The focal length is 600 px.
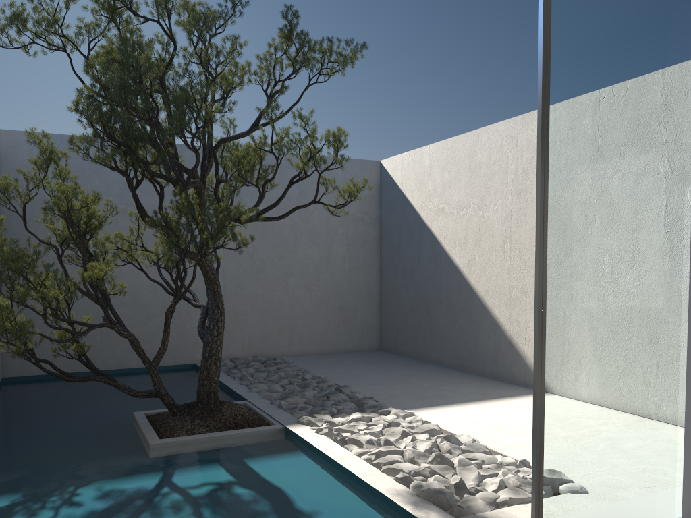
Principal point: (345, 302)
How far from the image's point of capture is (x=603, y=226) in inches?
98.0

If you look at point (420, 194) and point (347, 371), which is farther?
point (420, 194)

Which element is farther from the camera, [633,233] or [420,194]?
[420,194]

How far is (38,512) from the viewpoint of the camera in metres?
3.13

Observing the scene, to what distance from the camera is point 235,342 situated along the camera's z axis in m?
7.84

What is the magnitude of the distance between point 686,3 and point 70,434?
4744 millimetres

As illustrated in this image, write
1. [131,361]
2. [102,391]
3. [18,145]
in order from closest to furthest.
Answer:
[102,391] → [18,145] → [131,361]

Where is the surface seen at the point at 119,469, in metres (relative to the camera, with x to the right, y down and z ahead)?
(-1.43, 1.06, 3.79)

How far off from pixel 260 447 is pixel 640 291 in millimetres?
2723

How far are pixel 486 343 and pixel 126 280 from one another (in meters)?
4.31

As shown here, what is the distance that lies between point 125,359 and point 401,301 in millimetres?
3643

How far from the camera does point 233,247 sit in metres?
7.76

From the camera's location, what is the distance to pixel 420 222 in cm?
774

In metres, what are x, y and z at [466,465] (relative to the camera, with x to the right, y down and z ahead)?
(0.74, 1.00, 3.65)

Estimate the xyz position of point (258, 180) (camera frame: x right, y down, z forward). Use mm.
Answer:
(-592, -827, 4046)

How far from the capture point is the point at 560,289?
2400mm

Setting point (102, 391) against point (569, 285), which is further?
point (102, 391)

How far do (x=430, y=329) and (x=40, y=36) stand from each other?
5.29 meters

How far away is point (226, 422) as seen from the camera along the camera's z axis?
15.2ft

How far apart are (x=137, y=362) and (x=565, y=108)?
621cm

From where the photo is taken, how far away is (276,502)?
326 cm

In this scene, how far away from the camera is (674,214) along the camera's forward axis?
8.78ft

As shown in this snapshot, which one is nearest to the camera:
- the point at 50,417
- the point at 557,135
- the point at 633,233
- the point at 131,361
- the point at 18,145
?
the point at 557,135
